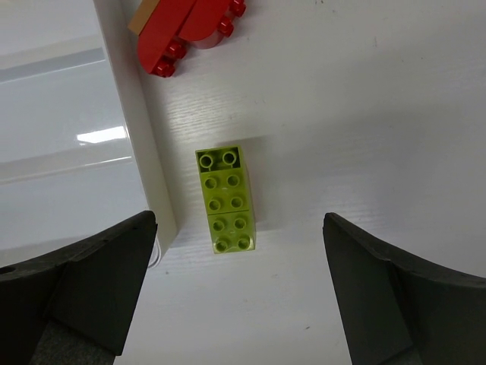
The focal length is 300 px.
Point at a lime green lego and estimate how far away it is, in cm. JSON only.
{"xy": [226, 201], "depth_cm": 21.0}
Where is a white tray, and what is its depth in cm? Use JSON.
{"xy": [137, 137], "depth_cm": 21.1}
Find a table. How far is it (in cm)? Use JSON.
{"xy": [364, 114], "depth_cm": 22.7}
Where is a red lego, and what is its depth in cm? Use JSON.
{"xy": [186, 30], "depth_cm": 19.3}
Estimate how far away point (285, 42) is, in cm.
21.8
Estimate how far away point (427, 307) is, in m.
0.062
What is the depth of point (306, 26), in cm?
21.5
